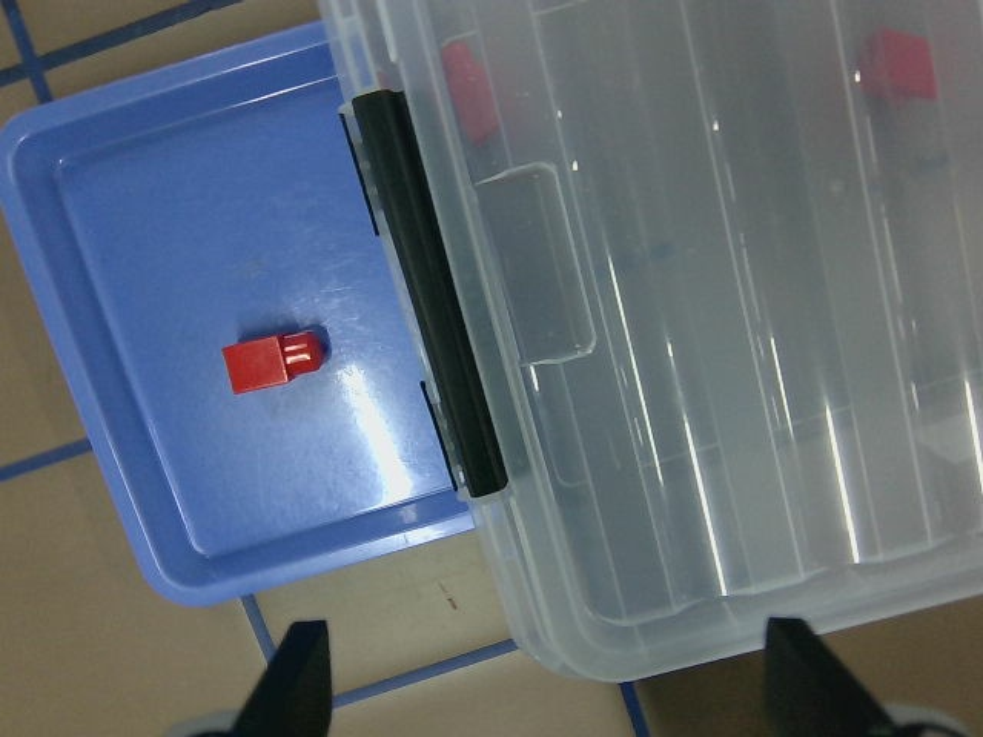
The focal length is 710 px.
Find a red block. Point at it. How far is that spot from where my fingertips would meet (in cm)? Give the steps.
Where the fingertips would meet: at (550, 626), depth ≈ 16.0 cm
Red block: at (264, 361), depth ≈ 45.7 cm
Ahead = object depth − fingertip depth = 45.7 − 16.0 = 29.7 cm
Right of the fingertips ≈ -16.2 cm
Down from the fingertips ≈ -6.3 cm
Total distance = √(ahead² + right² + down²) = √(29.7² + (-16.2)² + (-6.3)²) = 34.4 cm
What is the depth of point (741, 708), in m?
0.525
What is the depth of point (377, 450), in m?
0.495
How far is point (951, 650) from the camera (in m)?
0.522
